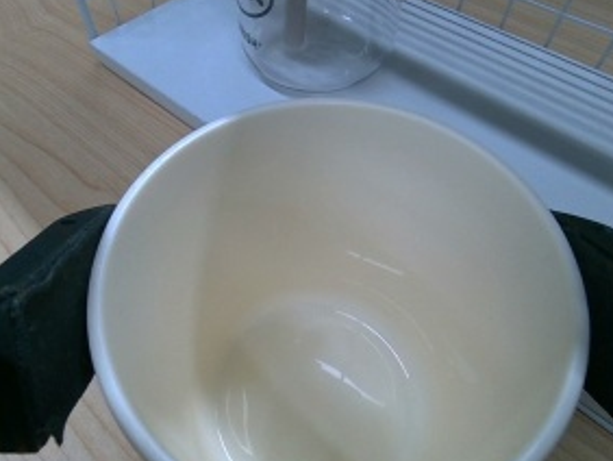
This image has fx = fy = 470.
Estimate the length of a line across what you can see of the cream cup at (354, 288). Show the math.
Real span: about 8.0 cm
Opposite edges: (92, 288), (581, 288)
Span in the image = 581 - 92 = 489 px
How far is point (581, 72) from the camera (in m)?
0.223
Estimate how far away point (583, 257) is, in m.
0.079
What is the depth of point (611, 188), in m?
0.183
